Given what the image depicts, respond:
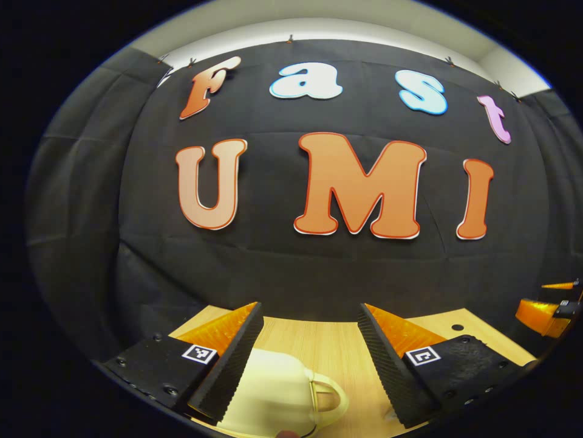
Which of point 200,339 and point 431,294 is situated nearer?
point 200,339

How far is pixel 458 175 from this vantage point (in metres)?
0.466

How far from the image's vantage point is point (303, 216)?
584 mm

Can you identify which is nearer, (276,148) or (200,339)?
(200,339)

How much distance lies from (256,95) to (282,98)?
0.104 m

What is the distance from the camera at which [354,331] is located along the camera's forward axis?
1.979ft

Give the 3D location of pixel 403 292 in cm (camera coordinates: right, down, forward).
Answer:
(39.9, 30.5, 57.0)

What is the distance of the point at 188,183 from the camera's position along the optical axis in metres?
0.634

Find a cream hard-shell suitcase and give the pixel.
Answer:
[274, 395]

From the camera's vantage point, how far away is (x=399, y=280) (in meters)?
0.569

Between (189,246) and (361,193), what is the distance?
2.127ft

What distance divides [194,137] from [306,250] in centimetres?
63.5

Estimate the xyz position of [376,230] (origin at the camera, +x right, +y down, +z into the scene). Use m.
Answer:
(0.259, 0.038, 0.550)

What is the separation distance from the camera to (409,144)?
1.593ft

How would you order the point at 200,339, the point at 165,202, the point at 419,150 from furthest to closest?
the point at 165,202 → the point at 419,150 → the point at 200,339

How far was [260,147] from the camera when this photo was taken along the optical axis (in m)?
0.587

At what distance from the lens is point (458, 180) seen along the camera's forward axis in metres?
0.468

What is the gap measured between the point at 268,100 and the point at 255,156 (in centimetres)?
25.0

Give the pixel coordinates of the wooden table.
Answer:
(325, 347)
